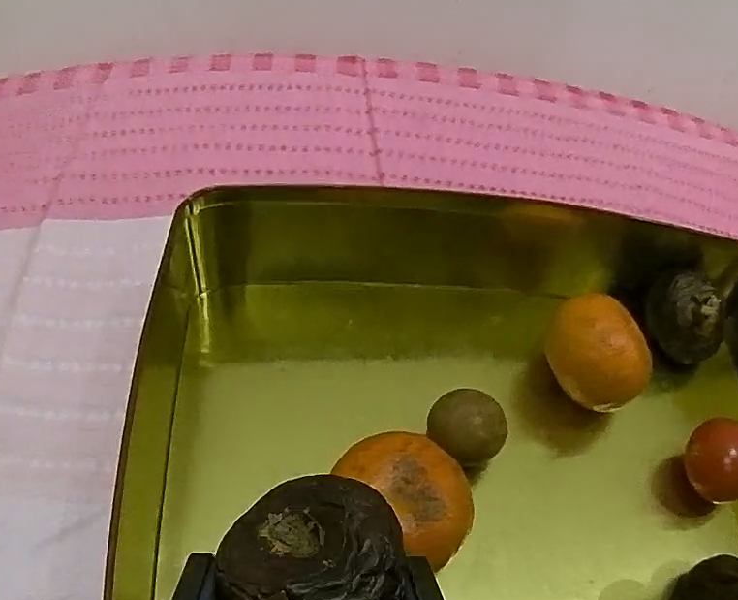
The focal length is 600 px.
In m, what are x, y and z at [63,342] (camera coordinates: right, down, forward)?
(-0.113, 0.013, 0.202)

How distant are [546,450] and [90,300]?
0.588 feet

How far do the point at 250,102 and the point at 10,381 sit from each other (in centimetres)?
20.1

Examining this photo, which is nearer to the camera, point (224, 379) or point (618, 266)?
point (224, 379)

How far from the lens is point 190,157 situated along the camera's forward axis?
0.28m

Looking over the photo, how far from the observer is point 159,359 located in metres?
0.16

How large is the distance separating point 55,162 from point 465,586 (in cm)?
27.3

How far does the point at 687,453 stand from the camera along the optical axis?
18.8 centimetres

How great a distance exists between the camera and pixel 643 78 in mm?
371

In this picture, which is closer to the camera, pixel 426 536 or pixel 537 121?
pixel 426 536

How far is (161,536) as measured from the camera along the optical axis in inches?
6.27

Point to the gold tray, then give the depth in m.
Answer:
(168, 303), 0.172 m

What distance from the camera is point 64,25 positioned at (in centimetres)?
32.0

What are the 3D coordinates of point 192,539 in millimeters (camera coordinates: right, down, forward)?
(-52, 70, 160)

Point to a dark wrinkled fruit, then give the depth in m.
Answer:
(310, 577), 0.096 m

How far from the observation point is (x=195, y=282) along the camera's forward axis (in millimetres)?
212

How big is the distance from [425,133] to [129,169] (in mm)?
154

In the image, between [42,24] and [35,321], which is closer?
[35,321]

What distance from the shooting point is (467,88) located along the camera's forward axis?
35.2cm
